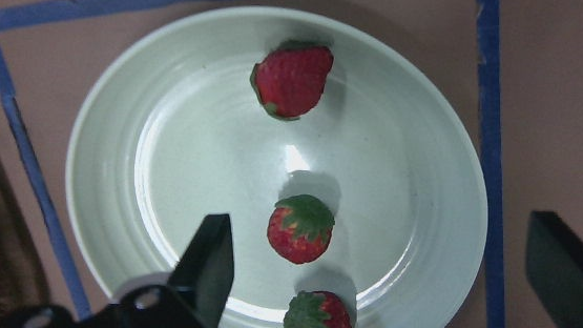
| true width of the small red green-capped strawberry at column 300, row 224 | 2.9cm |
